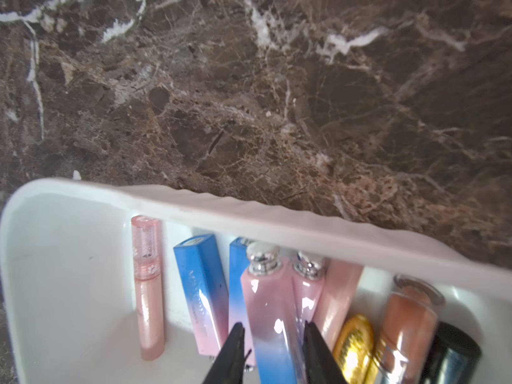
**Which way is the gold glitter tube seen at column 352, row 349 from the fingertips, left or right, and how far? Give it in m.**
Right: 0.042m

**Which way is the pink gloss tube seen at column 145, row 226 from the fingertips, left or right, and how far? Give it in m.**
Left: 0.088m

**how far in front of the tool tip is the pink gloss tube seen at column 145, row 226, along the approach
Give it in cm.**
5.9cm

